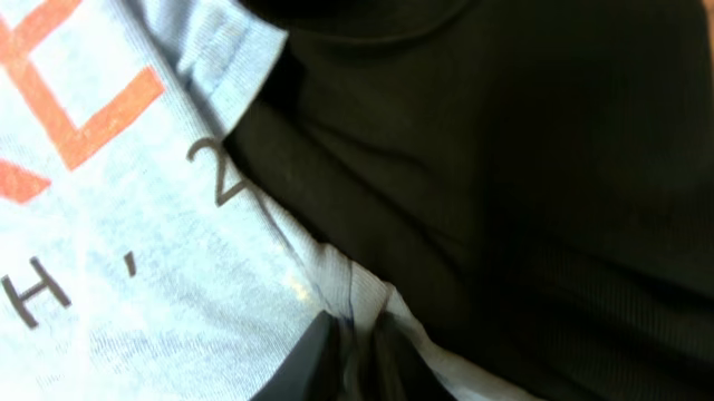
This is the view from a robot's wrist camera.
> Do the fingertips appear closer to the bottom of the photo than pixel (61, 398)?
no
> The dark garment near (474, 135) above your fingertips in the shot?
yes
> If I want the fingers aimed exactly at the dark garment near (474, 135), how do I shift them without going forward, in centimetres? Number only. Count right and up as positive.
(3.0, 4.8)
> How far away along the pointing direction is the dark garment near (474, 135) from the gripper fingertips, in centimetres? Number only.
1.6
